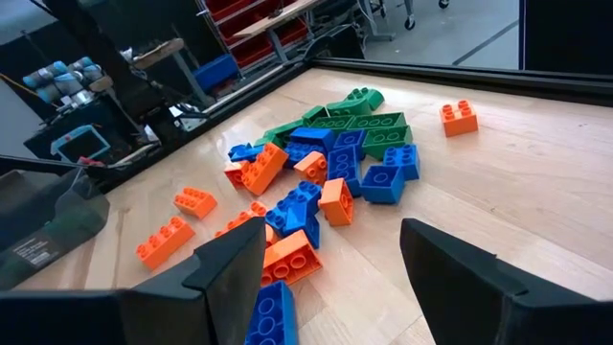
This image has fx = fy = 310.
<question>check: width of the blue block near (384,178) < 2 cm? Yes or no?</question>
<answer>No</answer>
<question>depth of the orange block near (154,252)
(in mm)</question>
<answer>I'd estimate 362 mm.</answer>
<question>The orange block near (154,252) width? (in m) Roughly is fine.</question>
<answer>My estimate is 0.03 m.</answer>
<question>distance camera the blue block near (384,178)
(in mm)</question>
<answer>Somewhere near 294 mm.</answer>
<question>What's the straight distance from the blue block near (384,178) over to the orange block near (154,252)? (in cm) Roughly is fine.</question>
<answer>The distance is about 28 cm.</answer>
